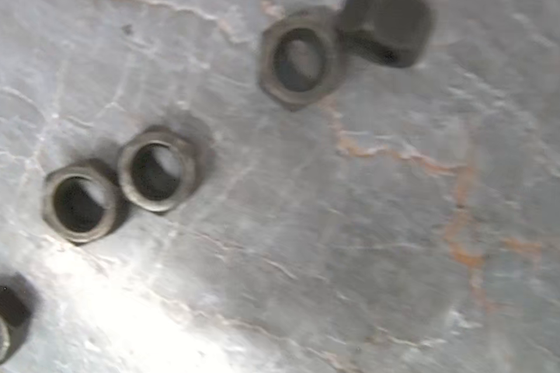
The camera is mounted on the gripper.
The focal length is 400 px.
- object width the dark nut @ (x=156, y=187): 22 mm
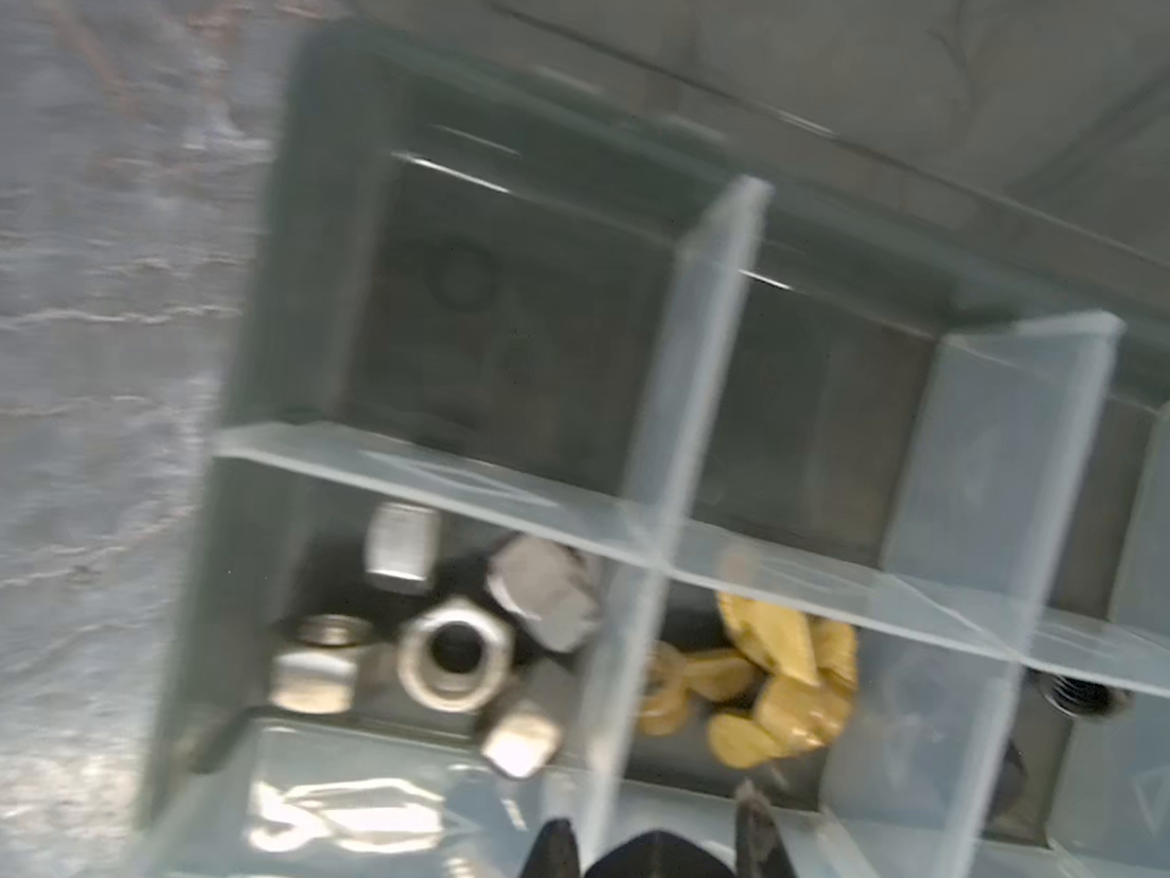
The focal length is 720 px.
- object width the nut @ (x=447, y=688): 25 mm
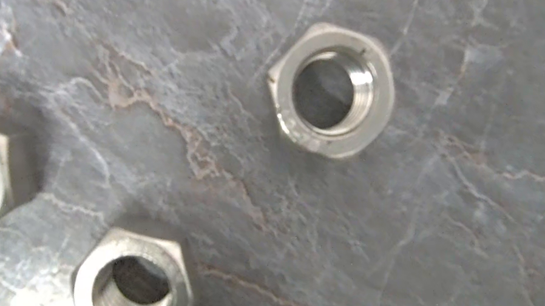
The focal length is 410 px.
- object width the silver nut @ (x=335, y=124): 25 mm
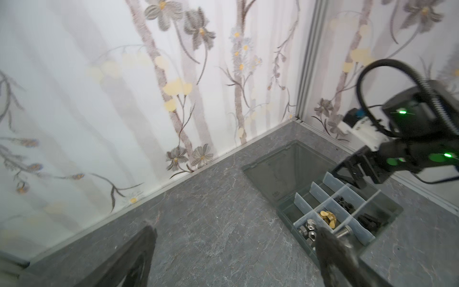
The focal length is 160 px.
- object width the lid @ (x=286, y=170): 179 mm
